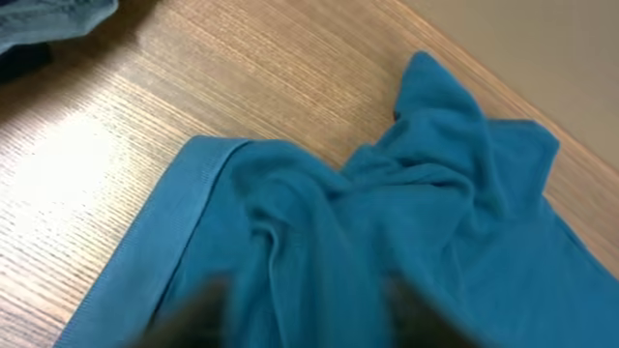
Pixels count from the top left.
farther from lens, pixel (x=529, y=41) or pixel (x=426, y=229) ... Pixel (x=529, y=41)
farther from lens, pixel (x=69, y=254) or pixel (x=604, y=116) ... Pixel (x=604, y=116)
farther from lens, pixel (x=376, y=207) or pixel (x=485, y=266) ... Pixel (x=485, y=266)
